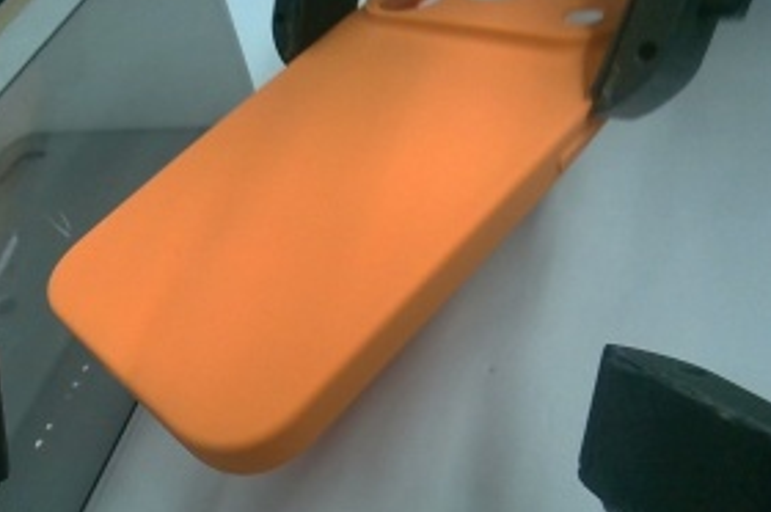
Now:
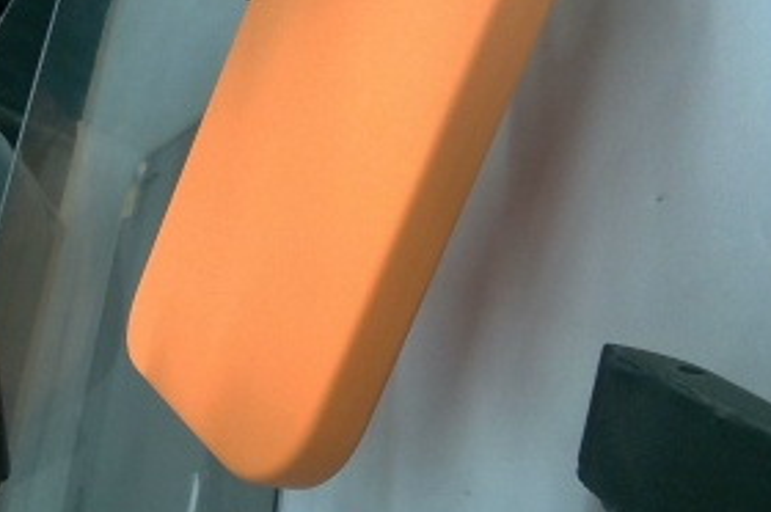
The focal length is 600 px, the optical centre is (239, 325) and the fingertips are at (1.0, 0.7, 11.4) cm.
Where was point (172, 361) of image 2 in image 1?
[118, 325]
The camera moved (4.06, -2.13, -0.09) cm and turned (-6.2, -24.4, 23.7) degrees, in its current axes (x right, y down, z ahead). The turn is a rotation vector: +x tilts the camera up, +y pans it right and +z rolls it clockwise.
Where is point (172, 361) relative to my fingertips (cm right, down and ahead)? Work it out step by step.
Same point in image 1: (118, 325)
Lens distortion: small
Without the rotation = (118, 325) rotated by (6.2, 24.4, -23.7) degrees = (367, 256)
Disparity in x = 367 − 172 = 195 px
Pixels from centre = 367 − 239 = 128 px
Depth = (focal length × move right − pixels from centre × move ahead) / disparity = (600 × 4.06 − 128 × (-0.09)) / 195 = (2436 − (-11.52)) / 195 = 2447.52 / 195 = 12.6 cm
Right of the camera = (x − centre x) × depth / focal length = (172 − 239) × 12.6 / 600 = -1.4 cm
Down from the camera = (y − centre y) × depth / focal length = (361 − 325) × 12.6 / 600 = 0.8 cm
Offset = (right, down, depth) − fingertips = (-1.4, 0.8, 12.6) − (1.0, 0.7, 11.4) = (-2.4, 0.1, 1.2) cm
Between the fingers? maybe
